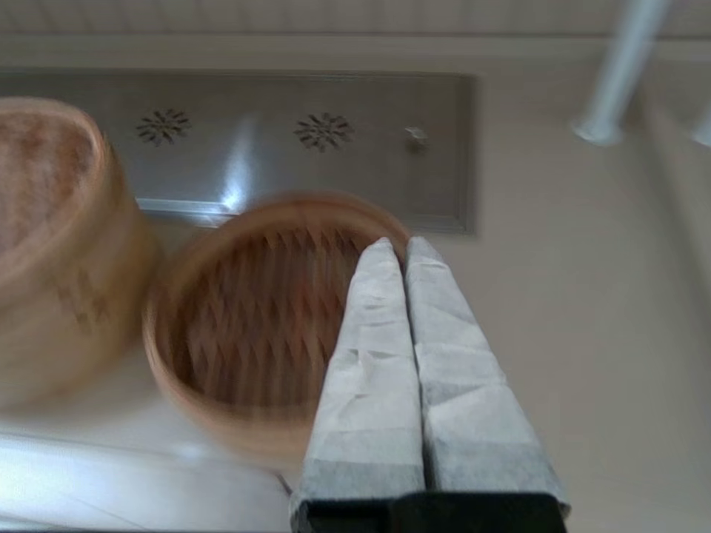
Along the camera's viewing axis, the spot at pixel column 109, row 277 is 43.5 cm out.
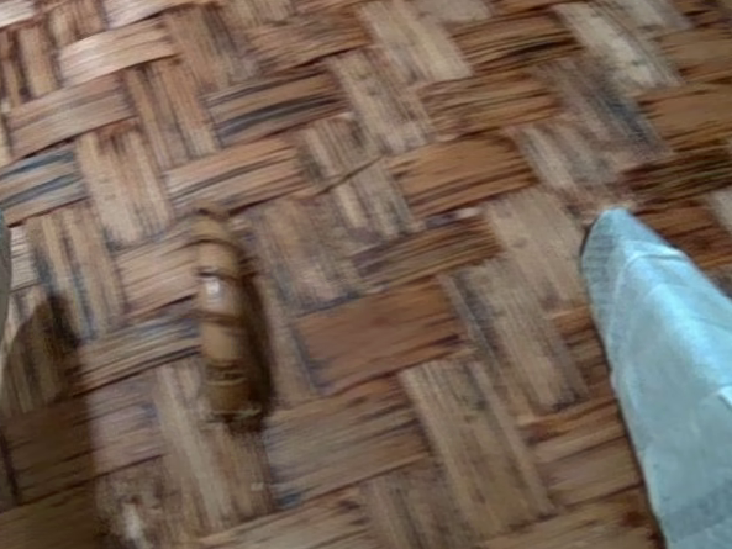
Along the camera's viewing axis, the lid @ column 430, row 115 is 15.3 cm out.
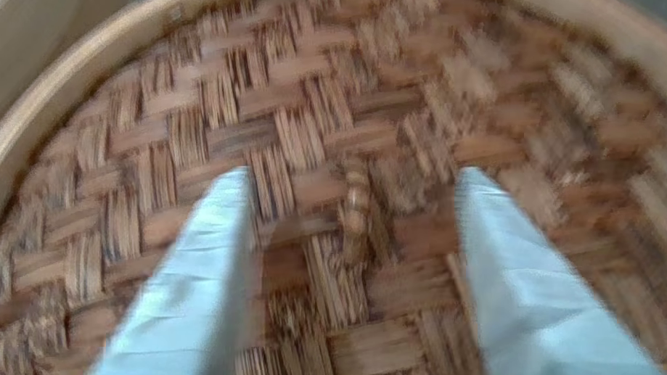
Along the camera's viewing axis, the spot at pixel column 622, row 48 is 17.1 cm out.
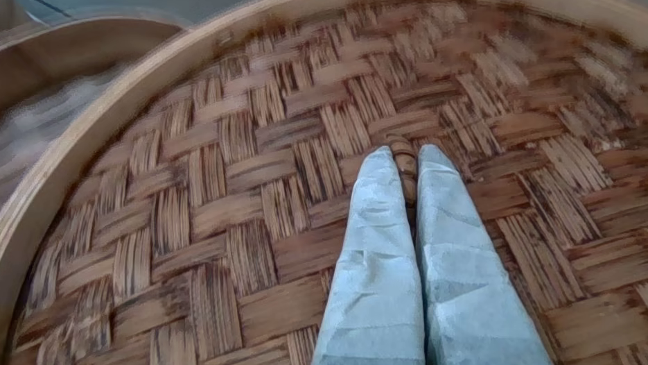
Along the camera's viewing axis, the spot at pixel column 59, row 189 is 18.5 cm out.
